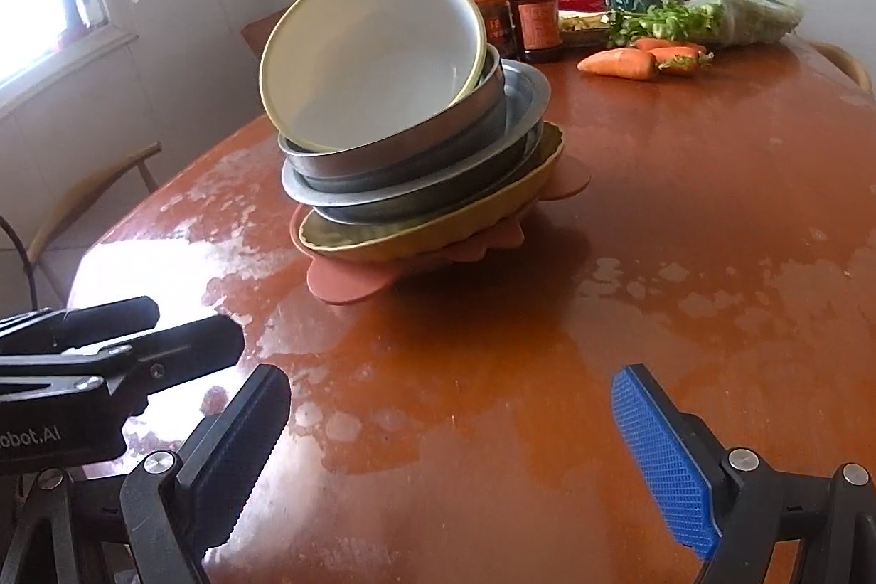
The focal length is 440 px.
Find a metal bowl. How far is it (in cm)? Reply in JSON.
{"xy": [471, 121], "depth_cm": 17.8}
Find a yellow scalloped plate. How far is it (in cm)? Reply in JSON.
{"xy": [326, 237], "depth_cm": 20.5}
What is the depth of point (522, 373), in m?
0.171
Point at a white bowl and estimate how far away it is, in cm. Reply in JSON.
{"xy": [381, 45], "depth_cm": 22.2}
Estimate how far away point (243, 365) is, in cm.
20.1
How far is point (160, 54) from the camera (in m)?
0.979
